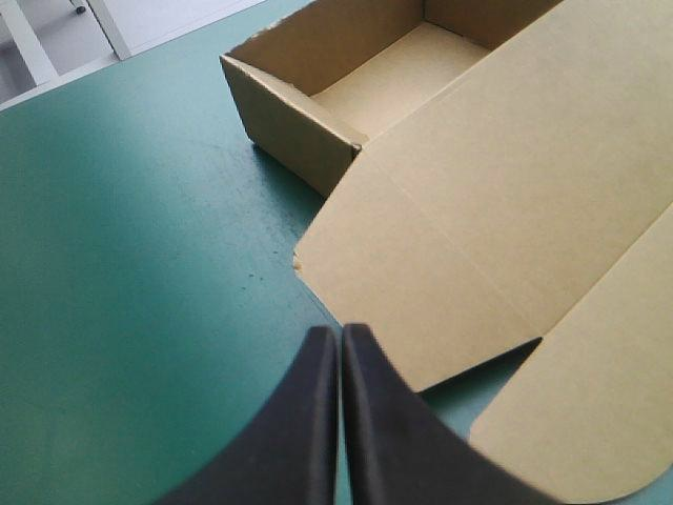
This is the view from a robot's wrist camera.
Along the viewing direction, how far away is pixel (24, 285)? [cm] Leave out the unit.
48

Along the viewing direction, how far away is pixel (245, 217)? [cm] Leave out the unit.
50

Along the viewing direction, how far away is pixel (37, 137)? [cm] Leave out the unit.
63

